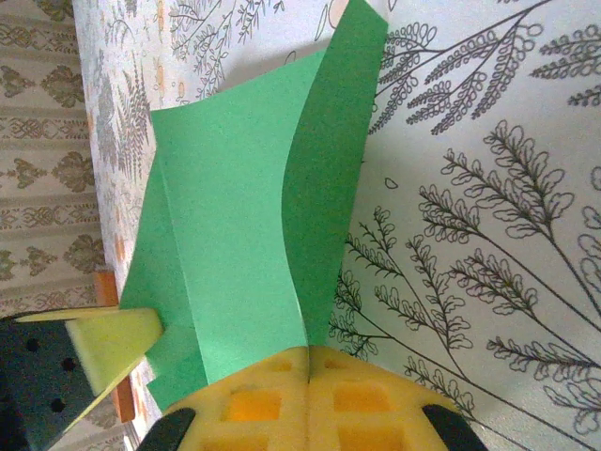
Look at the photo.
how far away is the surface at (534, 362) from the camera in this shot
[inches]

2.6 in

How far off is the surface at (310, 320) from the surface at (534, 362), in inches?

2.3 in

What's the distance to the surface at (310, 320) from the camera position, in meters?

0.109 m

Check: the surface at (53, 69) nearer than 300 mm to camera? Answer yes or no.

No

